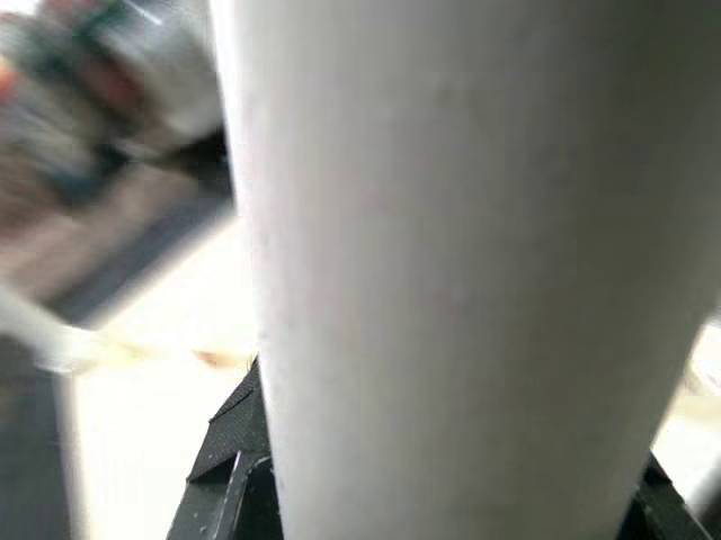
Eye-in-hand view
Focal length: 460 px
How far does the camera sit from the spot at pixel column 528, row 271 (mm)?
Depth: 40 millimetres.
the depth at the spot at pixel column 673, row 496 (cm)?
Its depth is about 6.4 centimetres.
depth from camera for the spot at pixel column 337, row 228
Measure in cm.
About 4.2 centimetres.
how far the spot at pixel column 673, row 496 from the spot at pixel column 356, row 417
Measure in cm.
Around 4.9 centimetres, point to point.
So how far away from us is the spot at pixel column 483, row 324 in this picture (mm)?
The spot at pixel column 483, row 324 sits about 43 millimetres away.
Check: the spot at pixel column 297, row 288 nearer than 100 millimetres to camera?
yes
